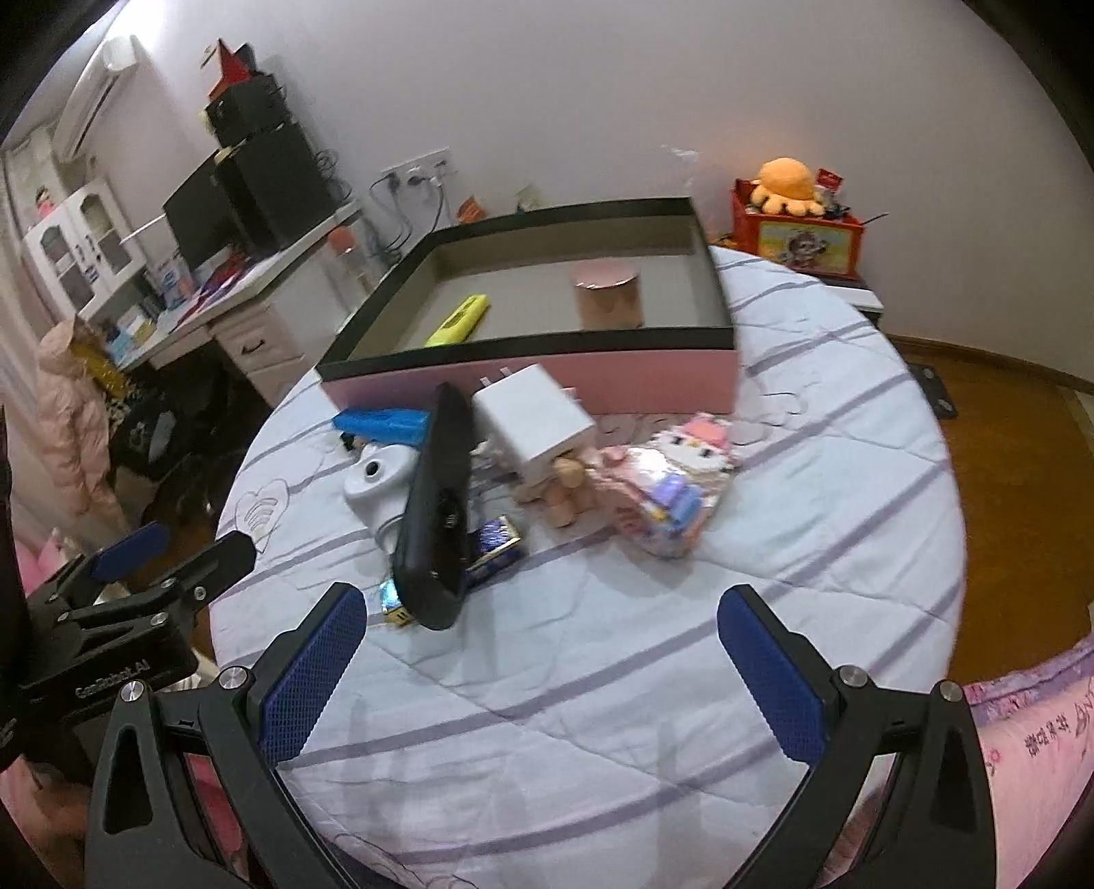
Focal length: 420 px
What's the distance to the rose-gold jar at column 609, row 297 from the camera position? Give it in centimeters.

24.8 centimeters

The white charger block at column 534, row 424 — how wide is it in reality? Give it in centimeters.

4.4 centimeters

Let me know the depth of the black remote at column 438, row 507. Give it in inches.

7.3 inches

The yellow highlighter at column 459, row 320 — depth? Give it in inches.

13.0 inches

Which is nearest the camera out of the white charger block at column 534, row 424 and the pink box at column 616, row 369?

The white charger block

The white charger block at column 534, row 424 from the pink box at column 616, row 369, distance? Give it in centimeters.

6.6 centimeters

